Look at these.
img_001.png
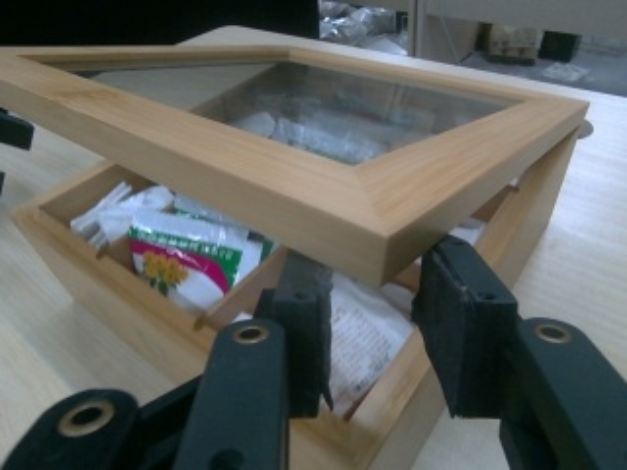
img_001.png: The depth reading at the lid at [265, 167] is 92 millimetres.
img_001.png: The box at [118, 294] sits 178 millimetres from the camera.
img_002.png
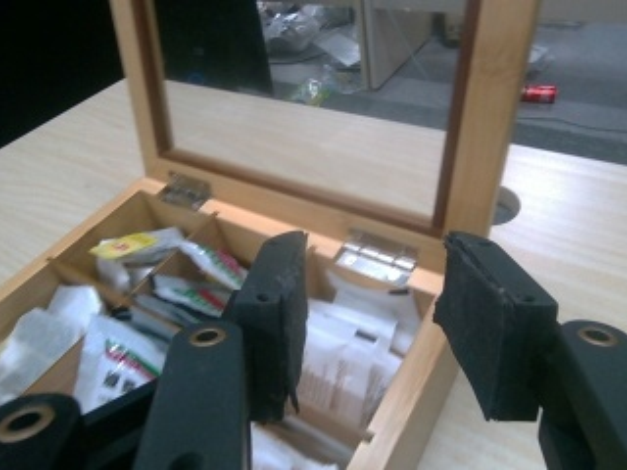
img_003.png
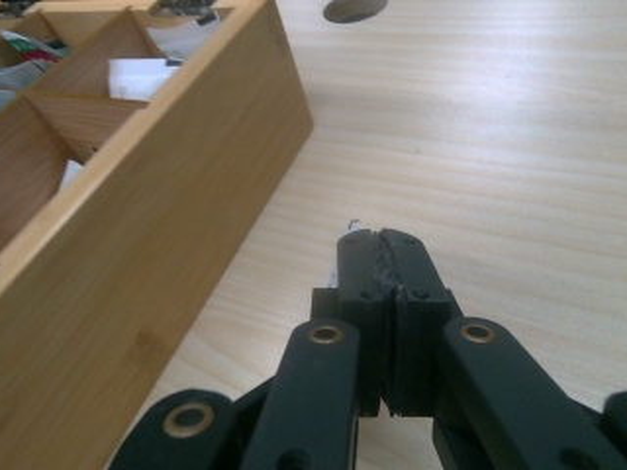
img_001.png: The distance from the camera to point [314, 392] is 76 millimetres.
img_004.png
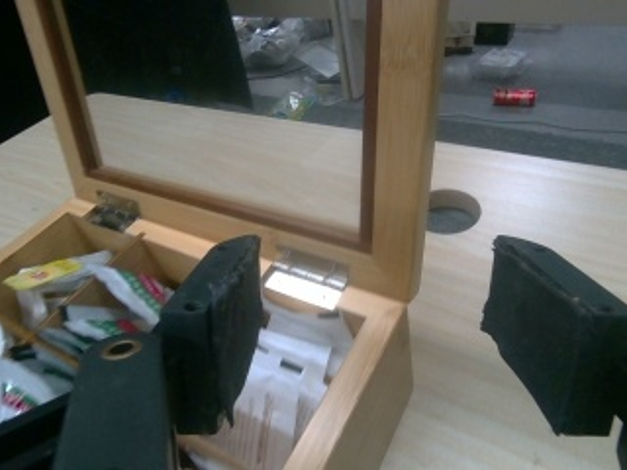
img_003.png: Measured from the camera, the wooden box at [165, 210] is 158 millimetres away.
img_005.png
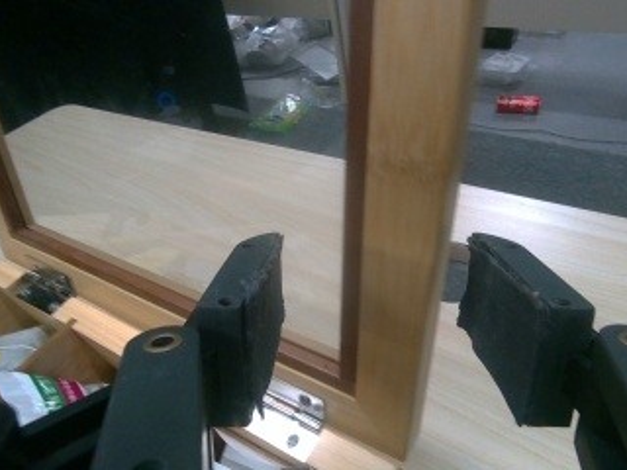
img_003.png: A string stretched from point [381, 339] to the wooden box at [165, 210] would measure 106 millimetres.
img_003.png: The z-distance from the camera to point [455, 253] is 173 millimetres.
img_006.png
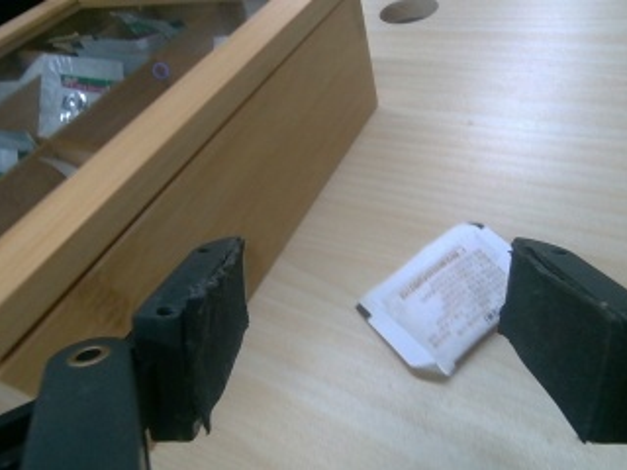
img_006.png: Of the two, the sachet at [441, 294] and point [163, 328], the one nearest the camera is point [163, 328].
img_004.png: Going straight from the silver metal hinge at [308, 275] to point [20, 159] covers 470 millimetres.
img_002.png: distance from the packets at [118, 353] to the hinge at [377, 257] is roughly 130 millimetres
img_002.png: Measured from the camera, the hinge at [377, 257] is 210 millimetres away.
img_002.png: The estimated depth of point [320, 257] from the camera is 220 millimetres.
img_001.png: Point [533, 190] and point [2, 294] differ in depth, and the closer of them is point [533, 190].
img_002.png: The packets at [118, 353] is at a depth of 202 millimetres.
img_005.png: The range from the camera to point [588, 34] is 1824 millimetres.
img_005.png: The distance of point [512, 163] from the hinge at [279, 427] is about 1357 millimetres.
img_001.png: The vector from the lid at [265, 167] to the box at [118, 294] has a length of 118 millimetres.
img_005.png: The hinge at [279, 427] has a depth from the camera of 141 millimetres.
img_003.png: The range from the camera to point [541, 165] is 189 millimetres.
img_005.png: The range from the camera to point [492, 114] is 1513 millimetres.
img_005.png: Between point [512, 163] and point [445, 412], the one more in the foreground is point [445, 412].
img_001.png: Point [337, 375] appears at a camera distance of 176 millimetres.
